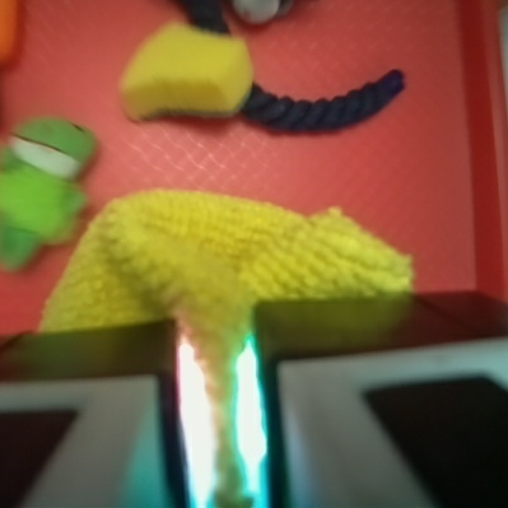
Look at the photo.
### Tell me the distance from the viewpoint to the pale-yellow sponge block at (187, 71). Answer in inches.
~7.2in

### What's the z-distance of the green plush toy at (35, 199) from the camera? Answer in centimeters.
~18.9cm

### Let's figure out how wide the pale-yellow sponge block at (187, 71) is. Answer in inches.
~1.6in

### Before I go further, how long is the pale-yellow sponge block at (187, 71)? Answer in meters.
~0.060m

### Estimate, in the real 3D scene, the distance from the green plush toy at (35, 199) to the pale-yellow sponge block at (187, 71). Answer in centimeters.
~8.9cm

